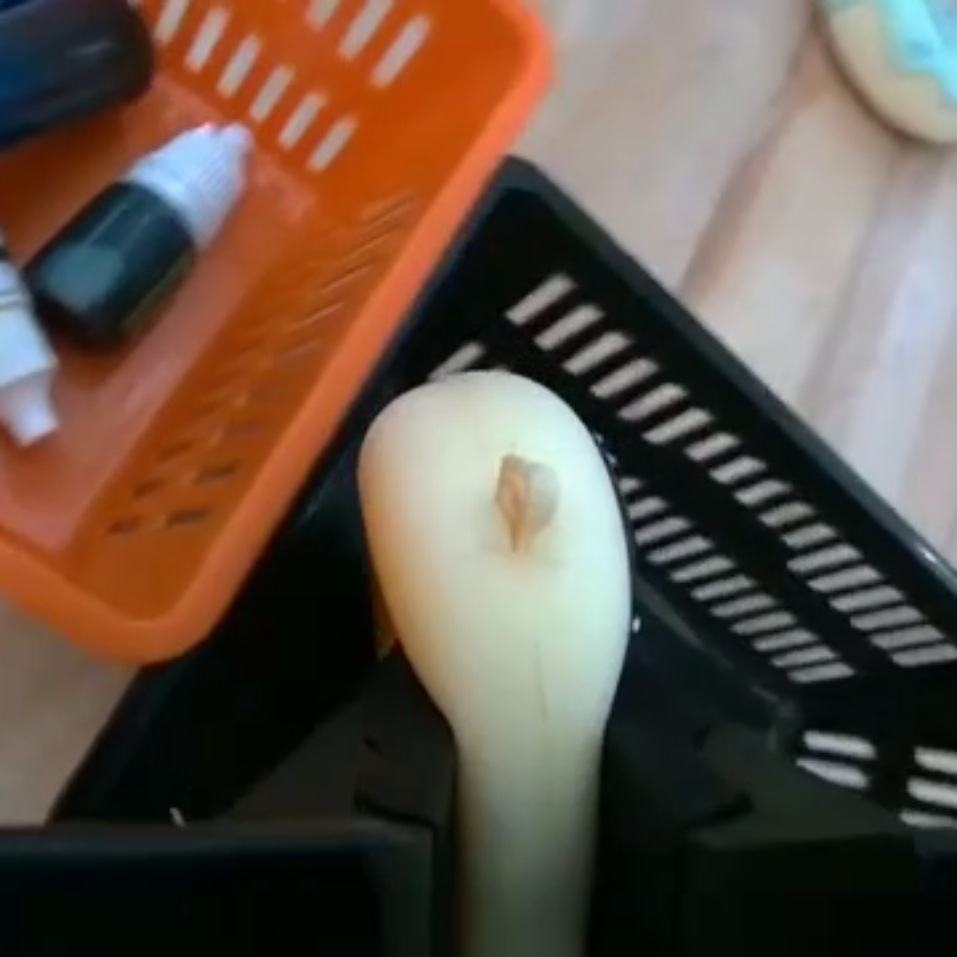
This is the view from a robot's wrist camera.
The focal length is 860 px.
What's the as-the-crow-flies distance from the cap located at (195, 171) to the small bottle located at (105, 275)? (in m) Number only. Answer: 0.025
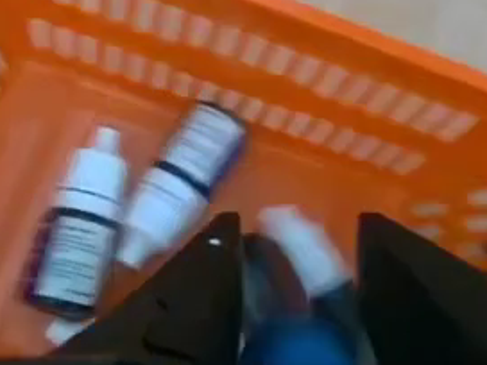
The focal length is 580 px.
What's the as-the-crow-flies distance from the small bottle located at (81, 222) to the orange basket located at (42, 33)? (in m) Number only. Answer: 0.054
